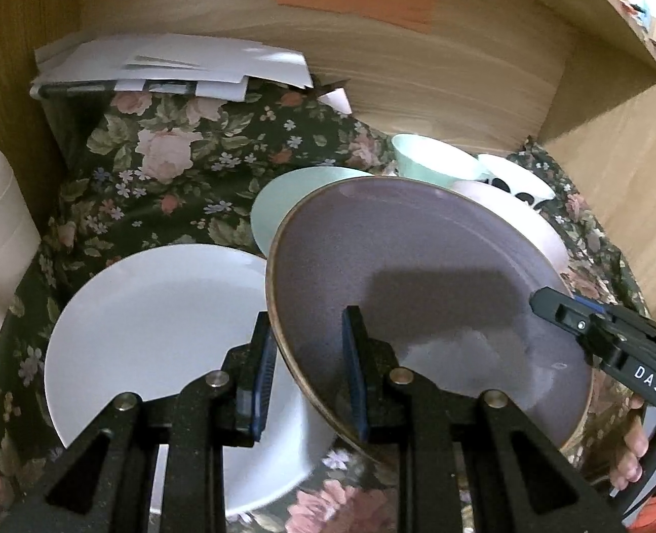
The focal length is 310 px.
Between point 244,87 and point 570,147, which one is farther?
point 570,147

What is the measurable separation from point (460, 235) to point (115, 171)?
0.29 meters

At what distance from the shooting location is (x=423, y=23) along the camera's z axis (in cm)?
31.0

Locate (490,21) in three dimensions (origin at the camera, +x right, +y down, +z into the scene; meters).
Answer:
(0.251, -0.354, 0.305)

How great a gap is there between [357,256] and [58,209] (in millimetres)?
266

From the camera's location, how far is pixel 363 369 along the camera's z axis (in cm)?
8.6

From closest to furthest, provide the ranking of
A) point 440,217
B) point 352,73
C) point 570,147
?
point 440,217 → point 352,73 → point 570,147

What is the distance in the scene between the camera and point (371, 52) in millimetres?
337

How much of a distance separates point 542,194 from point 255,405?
526mm

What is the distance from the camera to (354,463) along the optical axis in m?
0.16

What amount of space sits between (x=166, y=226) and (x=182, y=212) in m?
0.03

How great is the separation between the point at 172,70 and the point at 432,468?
26.7 cm

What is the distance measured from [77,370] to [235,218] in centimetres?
19.4

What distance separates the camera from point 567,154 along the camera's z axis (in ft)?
1.38

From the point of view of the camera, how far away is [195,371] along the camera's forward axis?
0.18 m

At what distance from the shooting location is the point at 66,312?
0.16 metres

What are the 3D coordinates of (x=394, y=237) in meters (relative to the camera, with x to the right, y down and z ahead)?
(0.039, -0.016, 0.179)

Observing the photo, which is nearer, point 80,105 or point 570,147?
point 80,105

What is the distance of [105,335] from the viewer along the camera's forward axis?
16.9 cm

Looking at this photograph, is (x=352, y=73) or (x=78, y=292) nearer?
(x=78, y=292)

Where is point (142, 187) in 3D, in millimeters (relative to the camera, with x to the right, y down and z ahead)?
(-172, -71, 244)

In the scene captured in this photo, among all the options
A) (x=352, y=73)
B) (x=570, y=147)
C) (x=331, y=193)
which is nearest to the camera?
(x=331, y=193)

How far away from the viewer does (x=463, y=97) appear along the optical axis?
40.7 centimetres
